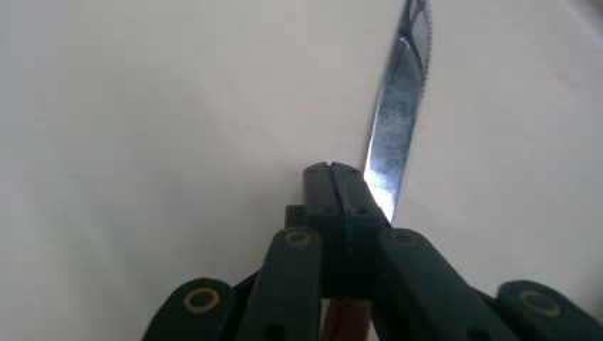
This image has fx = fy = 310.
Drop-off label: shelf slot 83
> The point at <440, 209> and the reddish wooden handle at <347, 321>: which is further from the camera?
the point at <440, 209>
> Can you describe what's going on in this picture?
A knife with a shiny, partly serrated blade and a reddish-brown handle lies on a plain, pale surface. The closed black jaws of a gripper are in front of it, hiding part of the knife.
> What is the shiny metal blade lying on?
The blade is lying on a plain, pale surface.
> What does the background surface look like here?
It is a plain, off-white surface with soft shading across it.
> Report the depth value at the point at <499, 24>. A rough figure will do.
122 mm
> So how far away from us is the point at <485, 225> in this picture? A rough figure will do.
111 mm
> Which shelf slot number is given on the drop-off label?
The drop-off label gives shelf slot 83.
